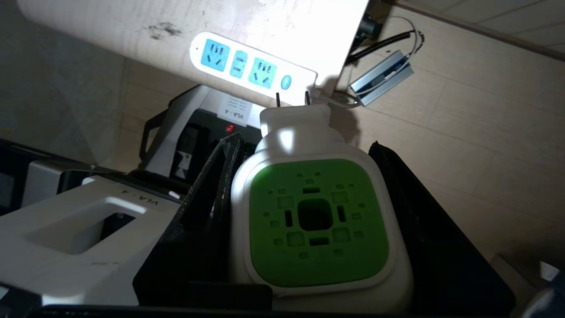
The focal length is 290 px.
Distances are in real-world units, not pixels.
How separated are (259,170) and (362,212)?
1.38 inches

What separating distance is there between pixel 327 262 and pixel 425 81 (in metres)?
1.17

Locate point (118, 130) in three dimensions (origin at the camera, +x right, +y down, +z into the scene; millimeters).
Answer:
(-766, -144, 1322)

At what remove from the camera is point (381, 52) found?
1.06m

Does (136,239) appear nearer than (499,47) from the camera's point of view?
Yes

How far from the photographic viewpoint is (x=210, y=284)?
0.217ft

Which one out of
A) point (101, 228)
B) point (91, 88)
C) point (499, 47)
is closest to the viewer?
point (101, 228)

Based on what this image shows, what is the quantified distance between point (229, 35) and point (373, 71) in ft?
2.65

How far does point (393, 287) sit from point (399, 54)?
1137 mm

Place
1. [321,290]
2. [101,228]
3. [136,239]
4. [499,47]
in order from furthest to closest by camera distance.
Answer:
[499,47], [101,228], [136,239], [321,290]

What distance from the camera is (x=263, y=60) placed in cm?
38.0

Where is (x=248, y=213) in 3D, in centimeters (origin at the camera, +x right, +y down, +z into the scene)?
(-1.1, 1.6, 8.8)

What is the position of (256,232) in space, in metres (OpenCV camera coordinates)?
(-0.008, 0.021, 0.085)

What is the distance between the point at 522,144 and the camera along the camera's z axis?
1.08 m

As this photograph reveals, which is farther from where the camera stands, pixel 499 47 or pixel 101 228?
pixel 499 47

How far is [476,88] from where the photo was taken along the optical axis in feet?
3.45

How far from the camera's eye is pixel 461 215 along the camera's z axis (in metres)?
1.17

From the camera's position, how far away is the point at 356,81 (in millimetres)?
1088

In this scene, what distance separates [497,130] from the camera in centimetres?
108.1

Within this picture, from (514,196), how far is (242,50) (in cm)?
127.6

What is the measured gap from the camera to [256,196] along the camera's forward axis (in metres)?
0.09

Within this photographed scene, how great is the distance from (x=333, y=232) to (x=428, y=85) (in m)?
1.17

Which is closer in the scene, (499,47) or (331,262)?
(331,262)
